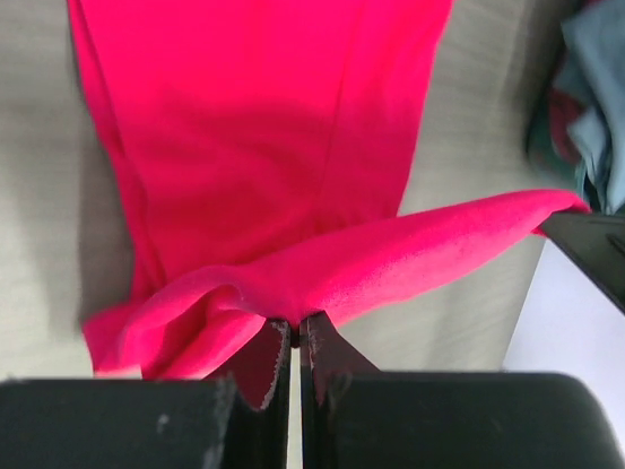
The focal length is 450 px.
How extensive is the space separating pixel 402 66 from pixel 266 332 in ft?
0.853

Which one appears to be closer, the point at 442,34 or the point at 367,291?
the point at 367,291

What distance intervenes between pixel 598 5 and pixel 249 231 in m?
0.361

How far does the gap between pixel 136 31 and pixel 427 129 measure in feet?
0.810

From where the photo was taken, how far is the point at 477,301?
570mm

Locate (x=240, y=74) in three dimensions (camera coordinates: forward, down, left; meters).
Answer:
(0.236, -0.085, 0.038)

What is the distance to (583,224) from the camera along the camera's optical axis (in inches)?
10.03

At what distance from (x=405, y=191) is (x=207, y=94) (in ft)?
0.606

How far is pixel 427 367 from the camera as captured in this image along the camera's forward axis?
53.7 centimetres

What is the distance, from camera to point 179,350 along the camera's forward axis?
221 millimetres

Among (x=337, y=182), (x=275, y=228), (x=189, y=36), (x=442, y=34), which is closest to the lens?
(x=189, y=36)

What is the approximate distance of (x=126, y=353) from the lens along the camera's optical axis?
21.0 cm

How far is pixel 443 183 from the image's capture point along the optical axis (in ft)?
1.368

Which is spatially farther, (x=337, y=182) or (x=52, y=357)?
(x=337, y=182)

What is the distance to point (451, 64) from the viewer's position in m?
0.363

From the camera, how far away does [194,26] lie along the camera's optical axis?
0.695 feet

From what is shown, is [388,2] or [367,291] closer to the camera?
[367,291]

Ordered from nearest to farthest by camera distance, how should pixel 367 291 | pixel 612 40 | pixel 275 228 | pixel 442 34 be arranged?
pixel 367 291
pixel 275 228
pixel 442 34
pixel 612 40

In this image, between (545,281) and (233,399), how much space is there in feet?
2.526

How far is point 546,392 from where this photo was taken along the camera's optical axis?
0.033 meters

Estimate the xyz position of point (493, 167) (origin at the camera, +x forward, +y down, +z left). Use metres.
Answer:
(0.473, -0.071, -0.192)

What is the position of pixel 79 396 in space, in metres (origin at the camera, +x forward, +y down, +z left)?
(0.032, 0.012, 0.017)

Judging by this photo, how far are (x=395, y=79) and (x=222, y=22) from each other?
13.5cm
